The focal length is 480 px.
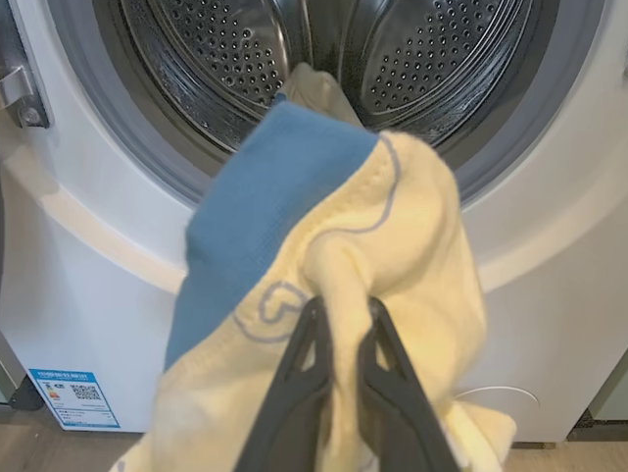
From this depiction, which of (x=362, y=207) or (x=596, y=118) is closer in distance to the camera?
(x=362, y=207)

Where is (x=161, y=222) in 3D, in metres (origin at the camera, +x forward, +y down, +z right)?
(0.395, -0.010, -0.122)

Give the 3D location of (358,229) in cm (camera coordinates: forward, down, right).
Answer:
(9.7, -0.1, 0.9)

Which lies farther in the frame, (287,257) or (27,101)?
(27,101)

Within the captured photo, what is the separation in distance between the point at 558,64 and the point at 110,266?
36.5 centimetres

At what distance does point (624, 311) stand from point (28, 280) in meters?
0.520

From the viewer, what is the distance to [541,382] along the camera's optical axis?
47.2cm

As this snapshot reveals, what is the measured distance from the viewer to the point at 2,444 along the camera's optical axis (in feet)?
1.995

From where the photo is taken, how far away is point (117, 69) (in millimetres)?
322

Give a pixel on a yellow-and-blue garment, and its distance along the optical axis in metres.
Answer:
(350, 216), 0.098 metres

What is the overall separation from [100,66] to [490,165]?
0.272 metres

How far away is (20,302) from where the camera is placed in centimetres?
44.2

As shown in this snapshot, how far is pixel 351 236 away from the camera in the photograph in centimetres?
9.6

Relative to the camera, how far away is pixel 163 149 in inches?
13.92

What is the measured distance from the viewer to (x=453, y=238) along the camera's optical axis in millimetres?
109

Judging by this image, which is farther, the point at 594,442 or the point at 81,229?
the point at 594,442

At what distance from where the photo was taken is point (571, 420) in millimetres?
518

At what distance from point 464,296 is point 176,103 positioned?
34.1cm
